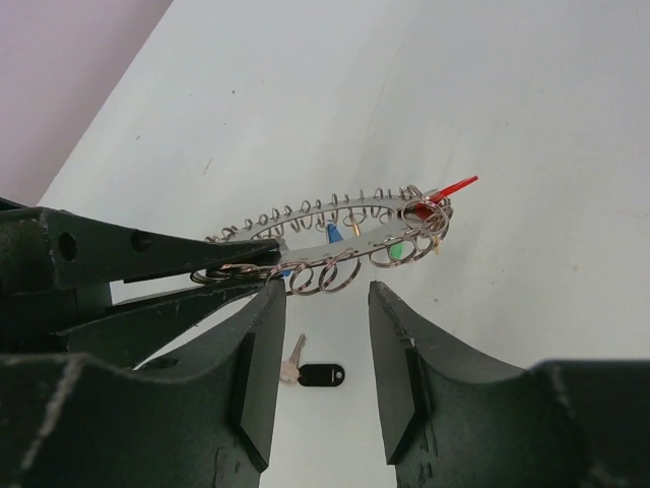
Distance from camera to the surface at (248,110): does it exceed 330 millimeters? yes
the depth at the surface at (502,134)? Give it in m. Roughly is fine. 0.45 meters
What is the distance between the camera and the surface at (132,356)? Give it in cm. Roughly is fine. 13 centimeters
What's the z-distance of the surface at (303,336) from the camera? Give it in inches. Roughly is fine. 16 inches
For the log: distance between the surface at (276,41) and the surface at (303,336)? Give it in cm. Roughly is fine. 43 centimeters
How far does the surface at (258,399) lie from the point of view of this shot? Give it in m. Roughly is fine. 0.10 meters
